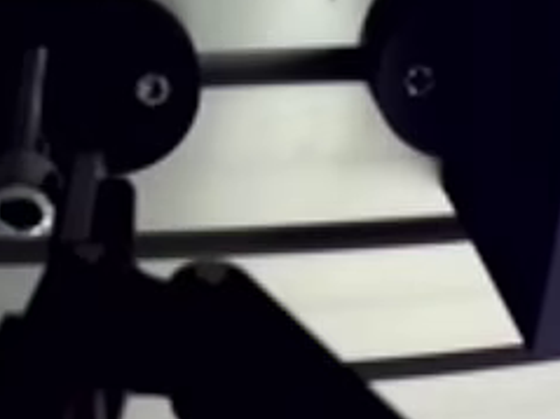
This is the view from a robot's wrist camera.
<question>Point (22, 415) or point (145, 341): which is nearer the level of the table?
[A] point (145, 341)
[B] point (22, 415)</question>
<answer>A</answer>
